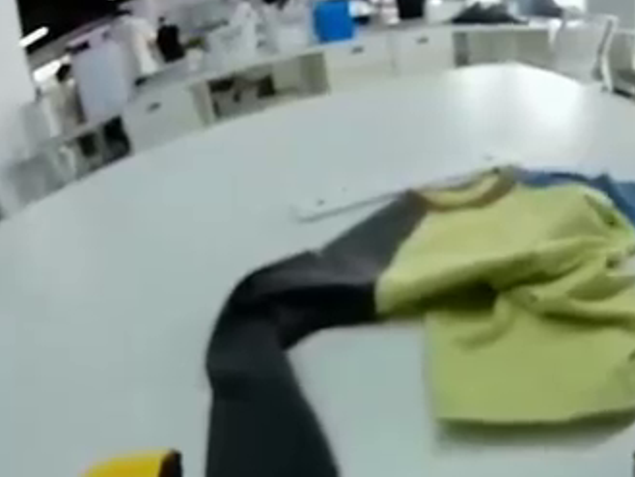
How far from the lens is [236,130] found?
34.26 inches

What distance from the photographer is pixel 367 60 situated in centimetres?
218.0

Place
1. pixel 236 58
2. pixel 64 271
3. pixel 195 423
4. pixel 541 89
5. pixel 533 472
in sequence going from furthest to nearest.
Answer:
1. pixel 236 58
2. pixel 541 89
3. pixel 64 271
4. pixel 195 423
5. pixel 533 472

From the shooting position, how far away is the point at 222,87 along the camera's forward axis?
4.314 metres

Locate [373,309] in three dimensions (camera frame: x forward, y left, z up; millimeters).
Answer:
(311, -43, -55)

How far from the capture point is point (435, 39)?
2196 millimetres

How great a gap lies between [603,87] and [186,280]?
2.622 meters

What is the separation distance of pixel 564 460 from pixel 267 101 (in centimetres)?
452.6

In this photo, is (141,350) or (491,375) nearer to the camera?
(491,375)

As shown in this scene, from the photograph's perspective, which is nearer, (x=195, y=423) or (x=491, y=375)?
(x=491, y=375)

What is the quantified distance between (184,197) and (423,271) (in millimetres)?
436

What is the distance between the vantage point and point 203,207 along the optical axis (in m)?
0.567

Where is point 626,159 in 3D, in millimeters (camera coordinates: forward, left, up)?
(451, -423, 126)

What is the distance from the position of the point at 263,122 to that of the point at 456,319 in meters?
0.706

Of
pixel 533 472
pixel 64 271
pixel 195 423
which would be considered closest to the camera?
pixel 533 472

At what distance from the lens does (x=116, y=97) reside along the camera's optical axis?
6.585 feet

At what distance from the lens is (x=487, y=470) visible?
18.8cm

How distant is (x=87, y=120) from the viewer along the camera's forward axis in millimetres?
2020

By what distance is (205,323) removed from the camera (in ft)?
1.170

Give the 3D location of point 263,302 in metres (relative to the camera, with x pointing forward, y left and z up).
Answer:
(0.329, 0.044, -0.050)

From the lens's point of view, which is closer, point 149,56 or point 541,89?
point 541,89

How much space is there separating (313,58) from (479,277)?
7.652 feet

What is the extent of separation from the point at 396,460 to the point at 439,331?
10.4 cm
